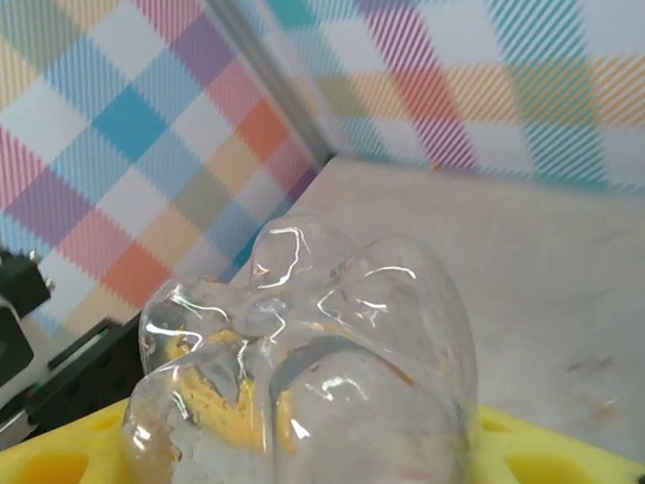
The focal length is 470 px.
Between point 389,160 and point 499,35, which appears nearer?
point 499,35

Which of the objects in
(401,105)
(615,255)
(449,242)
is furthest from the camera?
(401,105)

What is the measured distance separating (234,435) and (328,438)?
1.3 cm

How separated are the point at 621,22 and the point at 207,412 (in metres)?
0.521

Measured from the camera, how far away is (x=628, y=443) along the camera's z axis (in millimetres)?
409

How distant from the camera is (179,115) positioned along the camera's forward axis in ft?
2.506

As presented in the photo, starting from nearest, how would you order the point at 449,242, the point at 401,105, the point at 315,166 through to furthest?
the point at 449,242
the point at 401,105
the point at 315,166

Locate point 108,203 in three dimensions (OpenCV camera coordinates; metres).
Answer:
(-0.335, -0.060, 0.719)

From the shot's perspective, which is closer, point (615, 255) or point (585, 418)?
point (585, 418)

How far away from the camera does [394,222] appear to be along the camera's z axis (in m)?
0.723

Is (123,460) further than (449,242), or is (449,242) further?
(449,242)

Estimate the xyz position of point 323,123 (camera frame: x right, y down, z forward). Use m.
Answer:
(0.001, -0.224, 0.898)

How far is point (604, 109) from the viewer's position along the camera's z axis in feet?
1.709

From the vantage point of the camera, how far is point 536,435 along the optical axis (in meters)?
0.076

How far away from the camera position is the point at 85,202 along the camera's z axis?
0.695 meters

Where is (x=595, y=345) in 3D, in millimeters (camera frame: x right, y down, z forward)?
(266, 101, 473)

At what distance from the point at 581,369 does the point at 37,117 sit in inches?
28.64

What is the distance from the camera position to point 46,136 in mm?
641

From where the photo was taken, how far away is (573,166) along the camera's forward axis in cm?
60.6

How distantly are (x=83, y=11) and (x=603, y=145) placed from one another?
0.693 metres

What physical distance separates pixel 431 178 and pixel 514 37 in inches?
10.21

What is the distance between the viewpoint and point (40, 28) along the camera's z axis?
61.1 cm

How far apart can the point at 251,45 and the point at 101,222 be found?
15.28 inches
